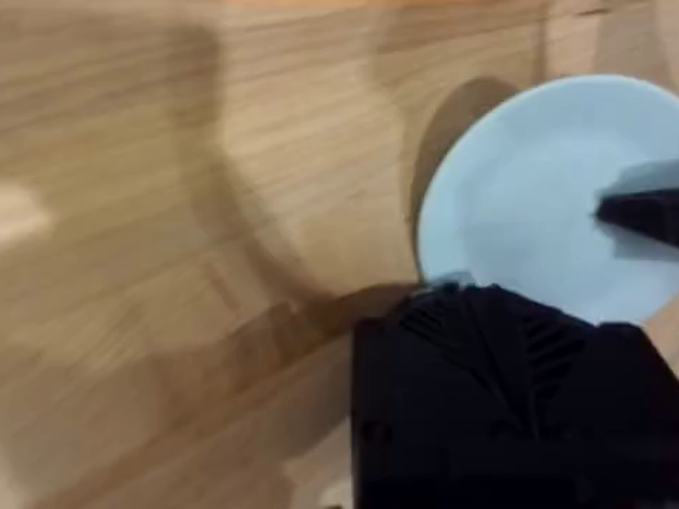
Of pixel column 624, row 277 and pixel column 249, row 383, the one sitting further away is pixel column 624, row 277.
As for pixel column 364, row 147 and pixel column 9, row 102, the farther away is pixel column 364, row 147.
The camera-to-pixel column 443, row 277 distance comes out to 20cm.
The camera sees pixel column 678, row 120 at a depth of 18cm.
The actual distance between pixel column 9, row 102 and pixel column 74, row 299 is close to 5cm.
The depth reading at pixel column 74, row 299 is 13cm.
